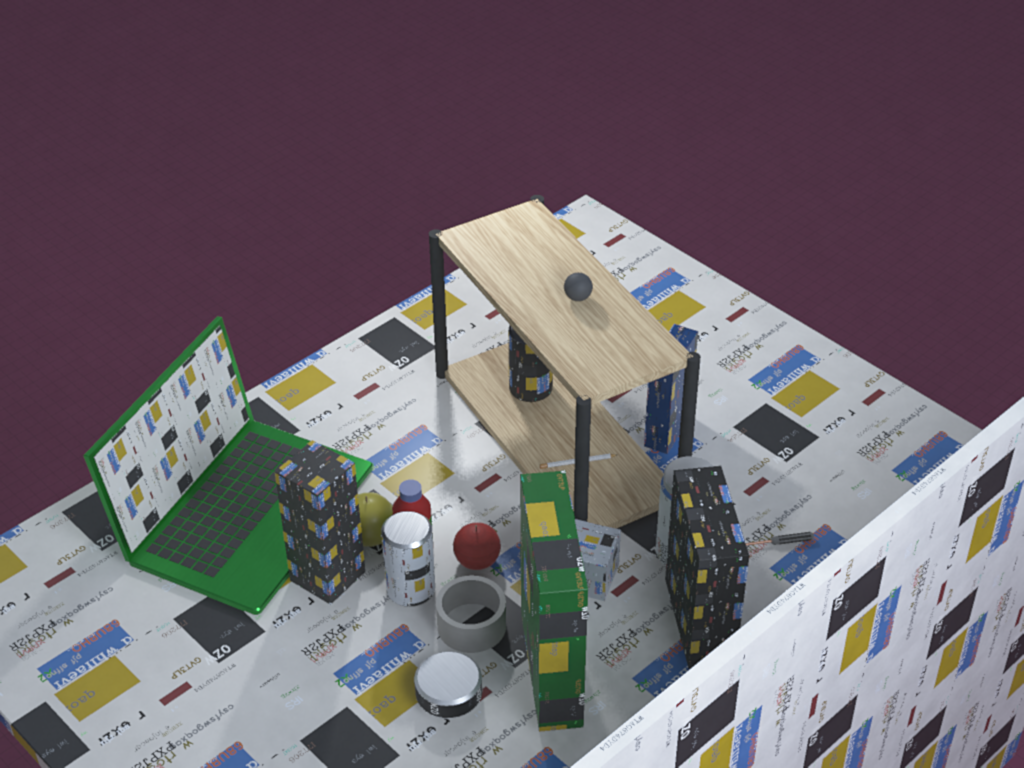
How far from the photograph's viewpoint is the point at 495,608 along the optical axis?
2260mm

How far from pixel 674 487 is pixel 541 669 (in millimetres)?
302

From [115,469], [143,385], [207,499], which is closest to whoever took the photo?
[115,469]

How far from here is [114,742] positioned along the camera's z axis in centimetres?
211.7

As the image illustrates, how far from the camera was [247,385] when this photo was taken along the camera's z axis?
354.3 centimetres

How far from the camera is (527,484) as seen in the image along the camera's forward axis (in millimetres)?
2077

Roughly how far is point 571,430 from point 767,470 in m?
0.29

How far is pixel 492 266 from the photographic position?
7.814ft

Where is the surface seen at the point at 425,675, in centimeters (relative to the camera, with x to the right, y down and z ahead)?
(-10.9, 36.7, 214.6)

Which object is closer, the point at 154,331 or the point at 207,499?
the point at 207,499

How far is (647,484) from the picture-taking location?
2422 millimetres

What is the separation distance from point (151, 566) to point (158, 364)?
4.377 feet

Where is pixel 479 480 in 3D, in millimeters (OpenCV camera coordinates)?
(-47, 139, 2451)

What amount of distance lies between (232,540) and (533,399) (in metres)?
0.50

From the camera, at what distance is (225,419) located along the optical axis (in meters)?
2.47

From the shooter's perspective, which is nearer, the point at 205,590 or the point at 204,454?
the point at 205,590

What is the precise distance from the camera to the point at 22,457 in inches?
133.43

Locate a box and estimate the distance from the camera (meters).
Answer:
[321, 521], 2.171 meters
